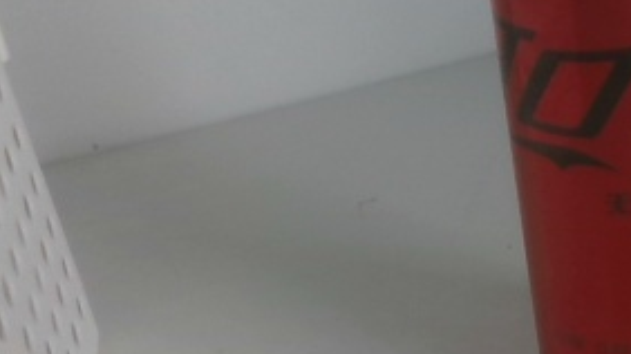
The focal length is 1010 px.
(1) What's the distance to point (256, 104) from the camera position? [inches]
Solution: 20.6 inches
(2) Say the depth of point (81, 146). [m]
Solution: 0.526 meters
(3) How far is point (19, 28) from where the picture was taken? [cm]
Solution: 49.5 centimeters
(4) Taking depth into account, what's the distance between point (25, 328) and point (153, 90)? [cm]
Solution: 25.2 centimeters
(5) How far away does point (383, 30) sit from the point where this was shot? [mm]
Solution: 510 millimeters
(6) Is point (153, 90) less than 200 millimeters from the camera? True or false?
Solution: false
